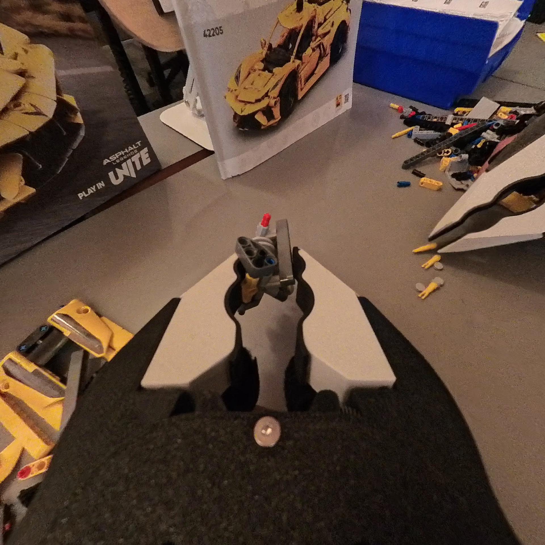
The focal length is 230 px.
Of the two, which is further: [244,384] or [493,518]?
[244,384]

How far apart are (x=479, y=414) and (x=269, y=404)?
14.5 cm

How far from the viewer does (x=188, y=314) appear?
0.279 feet

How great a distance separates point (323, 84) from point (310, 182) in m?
0.15

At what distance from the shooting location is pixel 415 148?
32.2 centimetres

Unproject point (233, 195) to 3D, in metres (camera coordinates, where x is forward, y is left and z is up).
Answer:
(0.280, 0.048, 0.094)

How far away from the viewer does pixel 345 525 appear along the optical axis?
0.04m

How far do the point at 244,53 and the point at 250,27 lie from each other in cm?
1.9

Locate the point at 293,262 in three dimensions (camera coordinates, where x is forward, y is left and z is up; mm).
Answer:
(133, -12, 6)

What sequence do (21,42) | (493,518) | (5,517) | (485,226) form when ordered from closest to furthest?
(493,518)
(5,517)
(21,42)
(485,226)

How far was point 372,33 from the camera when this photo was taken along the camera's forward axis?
368 millimetres

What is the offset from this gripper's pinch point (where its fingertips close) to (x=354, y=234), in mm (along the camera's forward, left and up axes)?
(92, -88, 26)

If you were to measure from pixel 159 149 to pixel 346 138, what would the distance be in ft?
0.90

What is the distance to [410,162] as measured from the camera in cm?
29.1

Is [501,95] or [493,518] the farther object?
[501,95]

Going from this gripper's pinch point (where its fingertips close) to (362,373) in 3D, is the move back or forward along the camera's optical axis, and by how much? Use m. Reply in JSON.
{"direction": "back", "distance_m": 0.087}

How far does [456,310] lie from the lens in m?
0.20

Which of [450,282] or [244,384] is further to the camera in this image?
[450,282]

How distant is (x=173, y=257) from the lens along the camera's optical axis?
0.23 meters

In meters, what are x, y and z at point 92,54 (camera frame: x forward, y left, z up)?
(0.202, 0.160, 0.193)

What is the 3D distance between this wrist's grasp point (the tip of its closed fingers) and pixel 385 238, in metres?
0.15

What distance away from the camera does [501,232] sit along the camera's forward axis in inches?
7.17

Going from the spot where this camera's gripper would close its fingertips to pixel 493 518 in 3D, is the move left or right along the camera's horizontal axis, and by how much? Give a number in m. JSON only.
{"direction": "right", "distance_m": 0.040}

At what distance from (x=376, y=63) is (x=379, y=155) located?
0.21 metres

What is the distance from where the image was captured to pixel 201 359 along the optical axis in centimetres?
6.9

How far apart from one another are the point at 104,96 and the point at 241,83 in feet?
0.44

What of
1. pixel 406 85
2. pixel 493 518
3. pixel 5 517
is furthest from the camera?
pixel 406 85
